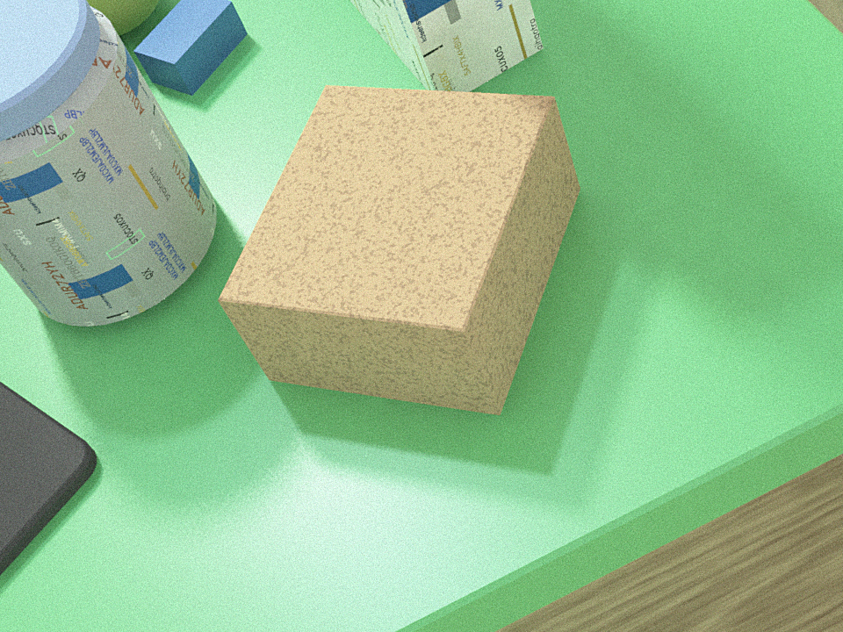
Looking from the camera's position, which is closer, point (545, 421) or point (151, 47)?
point (545, 421)

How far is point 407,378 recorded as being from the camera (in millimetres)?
495

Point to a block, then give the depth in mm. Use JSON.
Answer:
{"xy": [190, 44], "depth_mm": 641}

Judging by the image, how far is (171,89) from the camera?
659 mm

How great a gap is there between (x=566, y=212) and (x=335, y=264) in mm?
102

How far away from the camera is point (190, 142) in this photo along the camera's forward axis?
632 millimetres

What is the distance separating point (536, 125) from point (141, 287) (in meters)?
0.175

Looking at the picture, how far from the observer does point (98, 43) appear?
50.9cm

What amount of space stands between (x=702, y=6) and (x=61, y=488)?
0.332m

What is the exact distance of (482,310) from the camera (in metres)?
0.467

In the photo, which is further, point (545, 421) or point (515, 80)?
point (515, 80)

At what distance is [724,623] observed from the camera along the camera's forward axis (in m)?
1.285

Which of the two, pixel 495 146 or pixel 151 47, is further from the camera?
pixel 151 47

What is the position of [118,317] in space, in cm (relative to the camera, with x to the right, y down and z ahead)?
(-12.4, 0.1, 56.6)

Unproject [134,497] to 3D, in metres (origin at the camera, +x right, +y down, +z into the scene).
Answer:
(-0.108, 0.068, 0.519)

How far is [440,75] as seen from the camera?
58.6cm

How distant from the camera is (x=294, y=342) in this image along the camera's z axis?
0.501 metres

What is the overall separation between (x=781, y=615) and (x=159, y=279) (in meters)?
0.887
